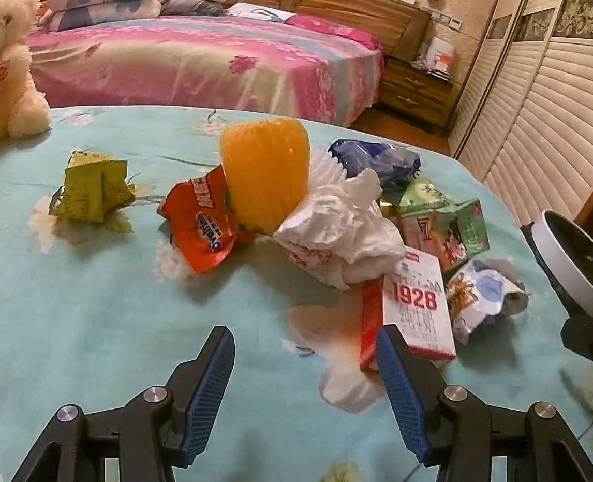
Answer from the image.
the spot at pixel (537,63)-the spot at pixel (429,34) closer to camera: The spot at pixel (537,63)
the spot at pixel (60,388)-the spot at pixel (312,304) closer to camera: The spot at pixel (60,388)
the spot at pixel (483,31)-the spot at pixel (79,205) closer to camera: The spot at pixel (79,205)
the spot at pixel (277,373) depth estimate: 6.6 in
